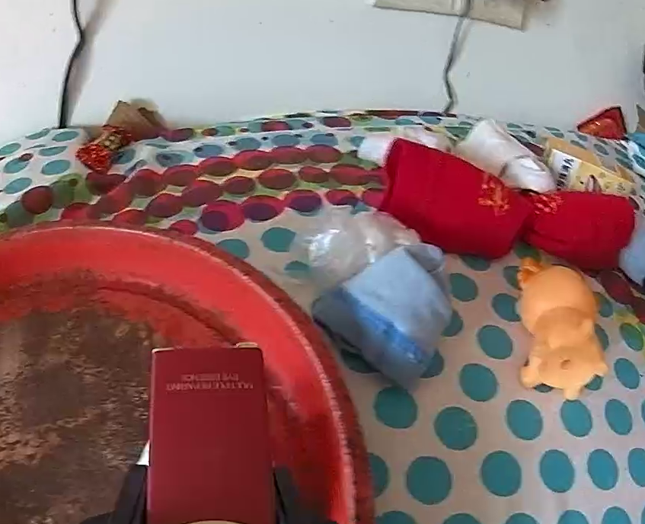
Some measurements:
Question: Estimate the camera's range to the dark red MARUBI box @ 207,458. Use cm. Just the number.
Answer: 9.5

Question: What's the depth to the surface at 490,49, in cm? Just the number.
Answer: 44.2

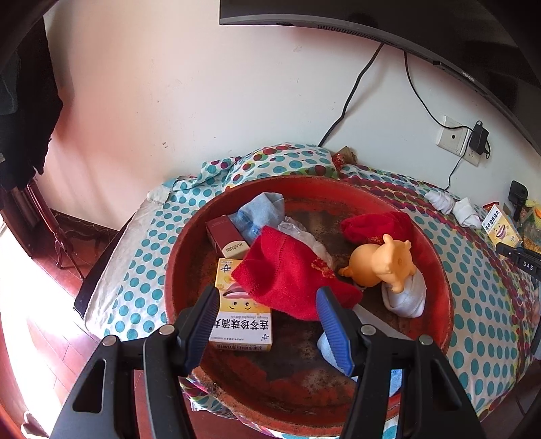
Question: Estimate the camera's range to the surface at 89,217. Use cm. Just the number.
Answer: 94.8

Question: What's the depth to the red basin @ 437,270, in cm? Just the number.
Answer: 19.5

